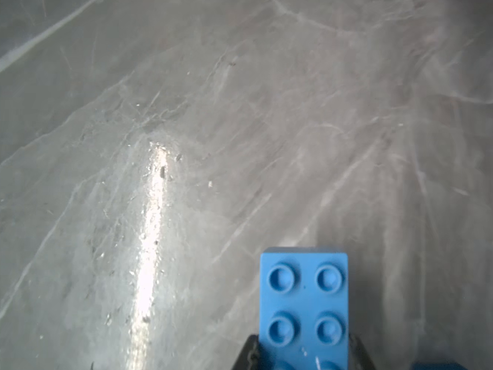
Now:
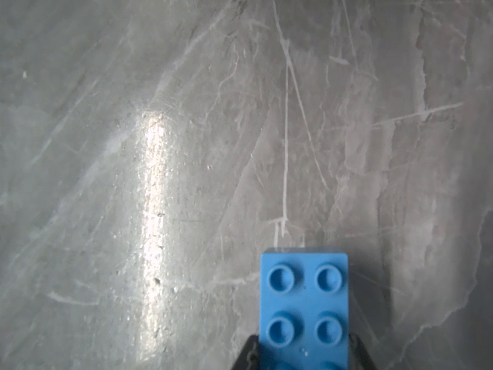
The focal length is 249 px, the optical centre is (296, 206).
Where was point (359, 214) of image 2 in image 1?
[480, 318]
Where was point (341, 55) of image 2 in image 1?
[462, 188]
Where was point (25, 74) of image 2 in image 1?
[210, 184]
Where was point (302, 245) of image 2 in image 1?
[437, 344]
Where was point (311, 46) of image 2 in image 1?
[440, 179]
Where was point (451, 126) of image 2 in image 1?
out of view
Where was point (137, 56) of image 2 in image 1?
[304, 176]
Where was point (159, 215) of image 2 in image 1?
hidden
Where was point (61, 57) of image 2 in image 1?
[241, 172]
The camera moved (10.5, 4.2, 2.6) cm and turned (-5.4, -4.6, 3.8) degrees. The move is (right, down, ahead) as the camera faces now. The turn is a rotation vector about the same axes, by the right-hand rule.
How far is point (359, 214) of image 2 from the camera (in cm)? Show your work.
Match in image 1: (480, 318)
Lens distortion: small, but non-square pixels can throw off triangulation
Depth ≈ 13.5 cm
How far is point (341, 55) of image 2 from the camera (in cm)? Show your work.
Match in image 1: (462, 188)
Lens distortion: small, but non-square pixels can throw off triangulation
Depth ≈ 13.8 cm
